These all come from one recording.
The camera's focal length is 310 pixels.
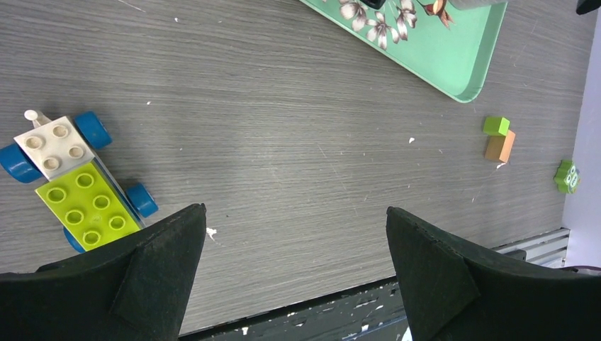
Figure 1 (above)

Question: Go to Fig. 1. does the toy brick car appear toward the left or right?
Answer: left

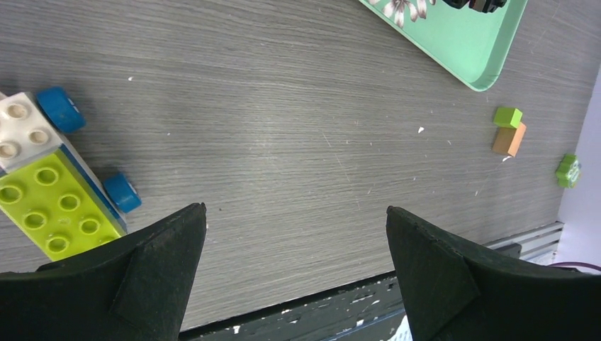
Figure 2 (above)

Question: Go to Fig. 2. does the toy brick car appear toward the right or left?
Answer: left

